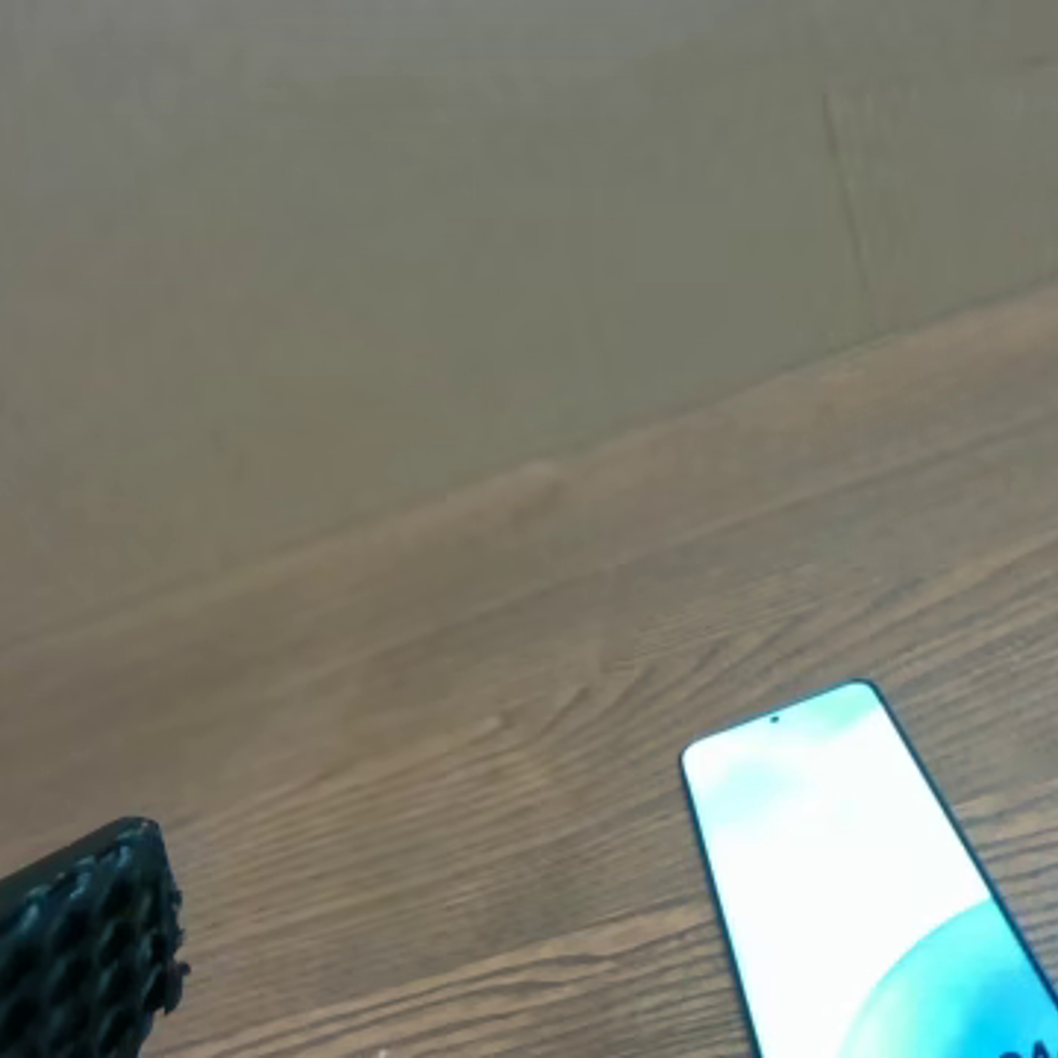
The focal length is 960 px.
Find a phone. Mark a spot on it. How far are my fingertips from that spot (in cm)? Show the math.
Where the fingertips would meet: pixel (627, 868), depth: about 9.5 cm
Phone: pixel (886, 968), depth: about 24.7 cm
Ahead = object depth - fingertip depth = 24.7 - 9.5 = 15.2 cm
Right of the fingertips: about 6.6 cm
Down from the fingertips: about 8.0 cm
Total distance = sqrt(ahead^2 + right^2 + down^2) = sqrt(15.2^2 + 6.6^2 + 8.0^2) = 18.4 cm
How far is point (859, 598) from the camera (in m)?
0.396
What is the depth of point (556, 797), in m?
0.356
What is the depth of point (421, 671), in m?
0.461
